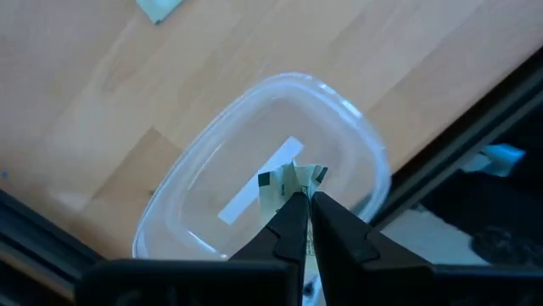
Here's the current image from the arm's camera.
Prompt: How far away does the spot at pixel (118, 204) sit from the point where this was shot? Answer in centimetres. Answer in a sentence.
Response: The camera sees the spot at pixel (118, 204) at a depth of 19.5 centimetres.

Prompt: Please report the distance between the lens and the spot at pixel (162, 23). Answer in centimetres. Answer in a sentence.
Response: The z-distance from the camera to the spot at pixel (162, 23) is 15.8 centimetres.

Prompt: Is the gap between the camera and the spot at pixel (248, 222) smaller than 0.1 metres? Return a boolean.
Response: False

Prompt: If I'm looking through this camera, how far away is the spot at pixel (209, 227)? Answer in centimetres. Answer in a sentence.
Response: The spot at pixel (209, 227) appears at a camera distance of 20.2 centimetres.

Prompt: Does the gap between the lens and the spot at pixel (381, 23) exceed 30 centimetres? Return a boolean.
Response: False

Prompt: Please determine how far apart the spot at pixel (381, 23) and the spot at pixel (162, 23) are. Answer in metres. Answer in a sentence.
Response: The estimated distance from the spot at pixel (162, 23) to the spot at pixel (381, 23) is 0.128 metres.

